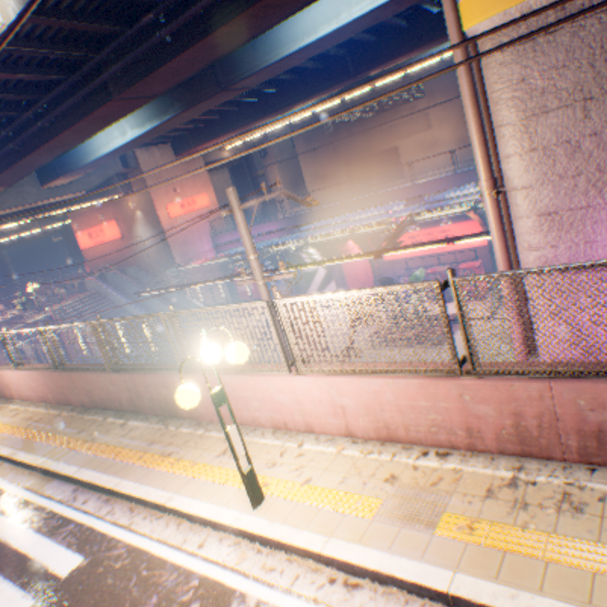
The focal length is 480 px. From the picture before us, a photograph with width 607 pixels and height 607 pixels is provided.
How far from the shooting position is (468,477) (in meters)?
5.70

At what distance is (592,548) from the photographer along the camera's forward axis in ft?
14.5

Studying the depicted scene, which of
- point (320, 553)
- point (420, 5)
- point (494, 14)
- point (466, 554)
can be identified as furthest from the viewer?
point (420, 5)

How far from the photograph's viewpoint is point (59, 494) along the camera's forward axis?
835cm

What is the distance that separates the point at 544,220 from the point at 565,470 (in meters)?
2.93

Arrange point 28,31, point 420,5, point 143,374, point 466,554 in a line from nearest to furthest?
1. point 466,554
2. point 143,374
3. point 28,31
4. point 420,5

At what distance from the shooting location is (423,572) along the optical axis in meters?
4.62

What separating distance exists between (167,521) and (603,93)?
24.7 ft

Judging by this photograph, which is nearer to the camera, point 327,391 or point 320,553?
point 320,553

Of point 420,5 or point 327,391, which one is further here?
point 420,5

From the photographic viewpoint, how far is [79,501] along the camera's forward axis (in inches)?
312

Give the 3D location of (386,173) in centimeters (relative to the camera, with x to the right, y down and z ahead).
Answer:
(885, -1417, 5368)

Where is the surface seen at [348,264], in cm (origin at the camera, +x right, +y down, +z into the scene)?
(297, -267, 3339)

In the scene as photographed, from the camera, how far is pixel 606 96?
544 cm

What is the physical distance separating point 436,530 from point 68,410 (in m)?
9.99

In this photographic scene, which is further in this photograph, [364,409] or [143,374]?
[143,374]

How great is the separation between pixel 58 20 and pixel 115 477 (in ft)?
37.7

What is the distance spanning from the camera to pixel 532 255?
6.47 meters

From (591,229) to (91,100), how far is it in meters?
15.7

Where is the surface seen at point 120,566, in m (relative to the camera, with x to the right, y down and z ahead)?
(-2.40, 3.42, 6.12)

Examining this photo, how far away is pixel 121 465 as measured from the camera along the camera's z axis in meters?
8.30

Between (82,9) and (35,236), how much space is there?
199 ft

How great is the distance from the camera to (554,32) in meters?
5.46
